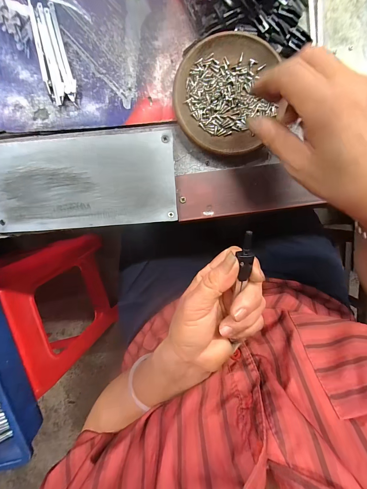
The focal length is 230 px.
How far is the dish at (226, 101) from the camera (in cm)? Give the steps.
Opposite edges: (226, 31), (226, 155)
Actual size: about 12.7 cm
Size in pixels = 155 - 31 = 124 px
Depth = focal length * actual size / size in pixels = 230 * 12.7 / 124 = 23.6 cm
